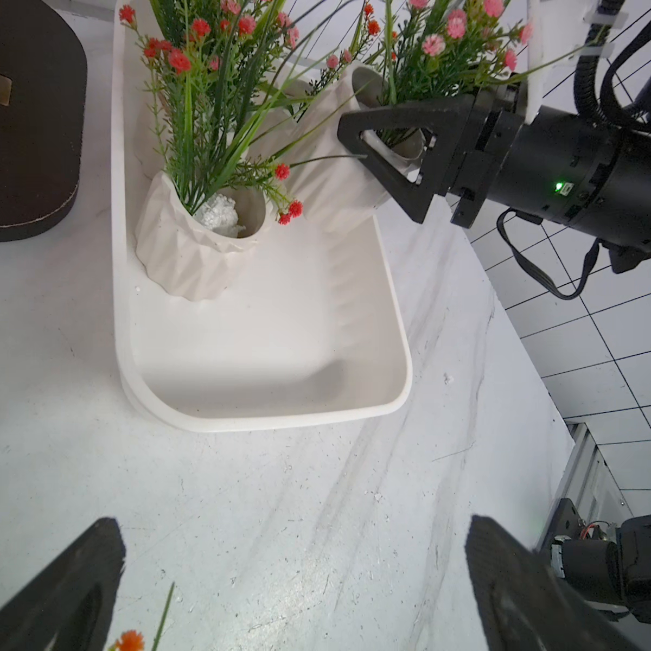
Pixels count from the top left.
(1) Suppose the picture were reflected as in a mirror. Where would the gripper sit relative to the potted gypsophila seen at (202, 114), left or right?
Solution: left
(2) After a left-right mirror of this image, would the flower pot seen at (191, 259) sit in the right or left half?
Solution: right
